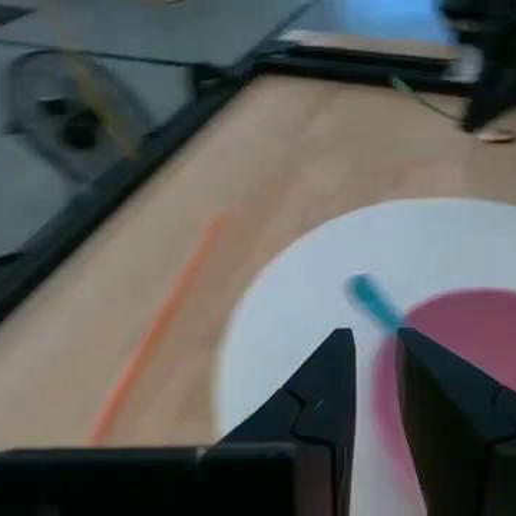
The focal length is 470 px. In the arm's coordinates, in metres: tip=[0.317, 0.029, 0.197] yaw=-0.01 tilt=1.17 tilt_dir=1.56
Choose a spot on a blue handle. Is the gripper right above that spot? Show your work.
Blue handle: at (370, 300)
Spot straight below the gripper: below the picture
Error right in the picture ~ 0.014 m
Error up in the picture ~ 0.115 m
Picture right, in the arm's axes = (cos(yaw), sin(yaw)) = (cos(-0.01), sin(-0.01)) = (1.000, -0.010)
Picture up, in the arm's axes = (-sin(yaw), cos(yaw)) = (0.010, 1.000)
Move = error right * picture right + error up * picture up = 0.014 * (1.000, -0.010) + 0.115 * (0.010, 1.000) = (0.015, 0.115) m
New position = tip + move = (0.317, 0.029) + (0.015, 0.115) = (0.332, 0.144) m
Length of the move = sqrt(0.015**2 + 0.115**2) = 0.116 m
Lined up (within 0.02 m)? 0.116 >= 0.02, so no
